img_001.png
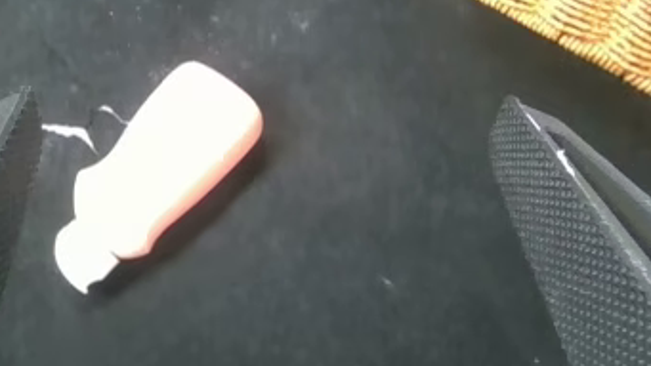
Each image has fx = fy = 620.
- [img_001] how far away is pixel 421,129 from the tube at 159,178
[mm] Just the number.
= 124
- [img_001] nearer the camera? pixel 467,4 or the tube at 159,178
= tube at 159,178
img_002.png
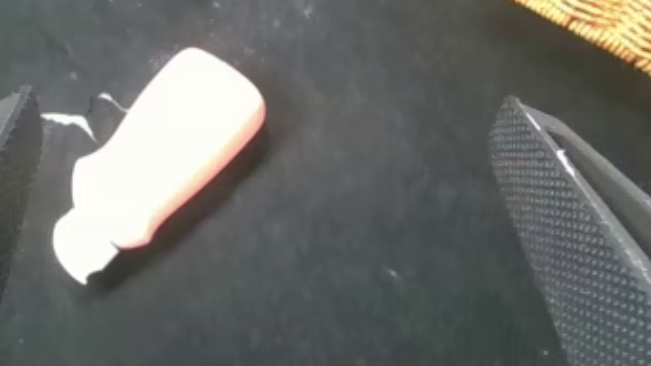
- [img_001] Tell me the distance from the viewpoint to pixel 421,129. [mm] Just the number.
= 302
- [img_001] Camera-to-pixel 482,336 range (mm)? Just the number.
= 266
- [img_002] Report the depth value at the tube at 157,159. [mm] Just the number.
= 268
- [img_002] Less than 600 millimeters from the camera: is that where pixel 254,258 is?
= Yes.
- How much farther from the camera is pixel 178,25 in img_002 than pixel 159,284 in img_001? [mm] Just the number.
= 45
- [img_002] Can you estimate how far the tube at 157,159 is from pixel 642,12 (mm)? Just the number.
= 211
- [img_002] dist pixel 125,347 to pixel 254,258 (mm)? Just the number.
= 69
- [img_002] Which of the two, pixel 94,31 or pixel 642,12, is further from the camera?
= pixel 94,31
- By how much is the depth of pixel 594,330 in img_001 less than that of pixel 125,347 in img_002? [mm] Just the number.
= 170
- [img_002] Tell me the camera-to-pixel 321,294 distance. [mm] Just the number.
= 269
